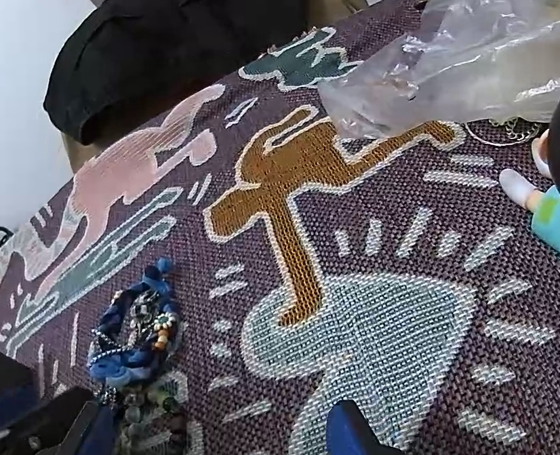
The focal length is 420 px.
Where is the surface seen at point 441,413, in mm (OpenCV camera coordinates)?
(63, 66, 137)

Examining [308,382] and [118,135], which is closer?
[308,382]

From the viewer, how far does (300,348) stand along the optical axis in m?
0.19

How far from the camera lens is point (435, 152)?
231 mm

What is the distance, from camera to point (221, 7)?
1.737 feet

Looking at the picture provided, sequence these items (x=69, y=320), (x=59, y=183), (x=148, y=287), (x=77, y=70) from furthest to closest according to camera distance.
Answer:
1. (x=59, y=183)
2. (x=77, y=70)
3. (x=69, y=320)
4. (x=148, y=287)

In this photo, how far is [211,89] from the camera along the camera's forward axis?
416 millimetres

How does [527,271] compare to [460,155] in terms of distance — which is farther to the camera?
[460,155]

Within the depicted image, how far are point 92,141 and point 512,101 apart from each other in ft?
1.96

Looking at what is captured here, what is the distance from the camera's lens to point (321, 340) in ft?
0.61

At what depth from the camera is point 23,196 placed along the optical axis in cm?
167.1

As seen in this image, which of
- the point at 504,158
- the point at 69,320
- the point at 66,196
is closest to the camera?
the point at 504,158

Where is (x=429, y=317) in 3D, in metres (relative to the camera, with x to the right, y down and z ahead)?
(0.065, 0.036, 0.168)

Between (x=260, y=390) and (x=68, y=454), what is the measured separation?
4.56 inches

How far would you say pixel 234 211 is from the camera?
0.28 metres

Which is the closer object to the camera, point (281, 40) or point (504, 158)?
point (504, 158)

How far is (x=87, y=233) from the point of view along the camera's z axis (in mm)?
396

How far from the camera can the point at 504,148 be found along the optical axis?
208mm

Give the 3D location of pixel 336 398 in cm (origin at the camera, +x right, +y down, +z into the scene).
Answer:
(2.5, 7.0, 16.3)

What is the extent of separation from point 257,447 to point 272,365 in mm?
41

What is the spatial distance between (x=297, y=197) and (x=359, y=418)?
175mm

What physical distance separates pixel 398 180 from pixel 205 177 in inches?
6.53

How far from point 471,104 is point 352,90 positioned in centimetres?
8.3
